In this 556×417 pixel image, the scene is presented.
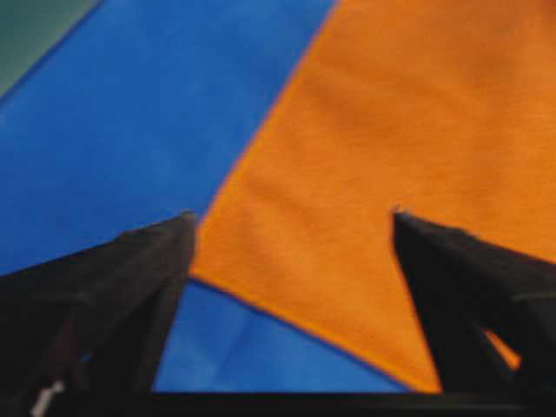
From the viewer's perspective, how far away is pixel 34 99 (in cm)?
31.5

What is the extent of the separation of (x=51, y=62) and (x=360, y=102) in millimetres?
183

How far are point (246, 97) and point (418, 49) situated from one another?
11.1 centimetres

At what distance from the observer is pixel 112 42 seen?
33.5cm

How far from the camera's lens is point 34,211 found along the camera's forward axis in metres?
0.28

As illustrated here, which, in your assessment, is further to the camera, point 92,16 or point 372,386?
point 92,16

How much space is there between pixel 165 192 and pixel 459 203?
0.15 m

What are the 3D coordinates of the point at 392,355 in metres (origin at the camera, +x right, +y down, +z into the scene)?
(0.058, 0.070, 0.257)

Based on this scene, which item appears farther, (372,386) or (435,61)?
(435,61)

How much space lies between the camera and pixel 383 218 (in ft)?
0.94

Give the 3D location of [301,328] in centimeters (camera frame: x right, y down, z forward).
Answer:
(1.6, 5.9, 26.2)

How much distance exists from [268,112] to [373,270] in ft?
0.35

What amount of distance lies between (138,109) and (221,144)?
0.174 ft

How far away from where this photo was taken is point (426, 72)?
0.33m

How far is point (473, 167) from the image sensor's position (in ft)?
0.98

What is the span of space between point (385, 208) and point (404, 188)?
0.02 metres

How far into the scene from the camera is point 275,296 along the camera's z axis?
26.8cm

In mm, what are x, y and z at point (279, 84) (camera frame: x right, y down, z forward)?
(7, -71, 324)

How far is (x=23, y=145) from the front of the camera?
30.2cm

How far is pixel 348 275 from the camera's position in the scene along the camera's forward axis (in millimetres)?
273
